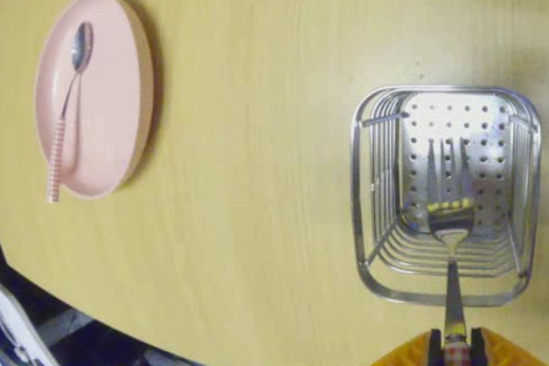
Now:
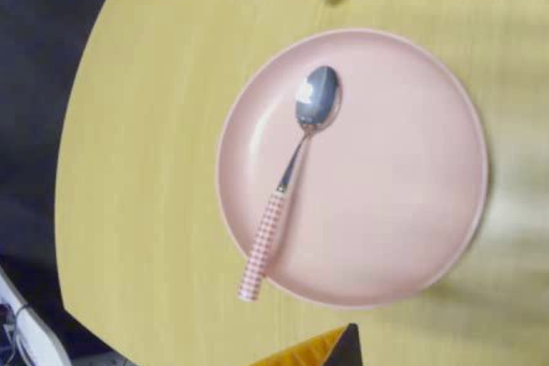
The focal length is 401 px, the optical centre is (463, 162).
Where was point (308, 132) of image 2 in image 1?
[78, 73]
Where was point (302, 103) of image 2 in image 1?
[73, 53]
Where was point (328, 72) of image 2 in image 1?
[87, 26]
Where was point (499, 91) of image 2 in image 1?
[171, 11]
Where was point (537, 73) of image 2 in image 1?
out of view
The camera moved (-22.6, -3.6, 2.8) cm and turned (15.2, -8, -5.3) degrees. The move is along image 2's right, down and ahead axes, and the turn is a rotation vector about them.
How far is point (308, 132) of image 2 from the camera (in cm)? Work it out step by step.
In image 1: (78, 73)
Lens distortion: too large to triangulate
Estimated depth ≈ 28.9 cm
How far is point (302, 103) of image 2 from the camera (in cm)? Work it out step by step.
In image 1: (73, 53)
Lens distortion: too large to triangulate
Estimated depth ≈ 29.1 cm
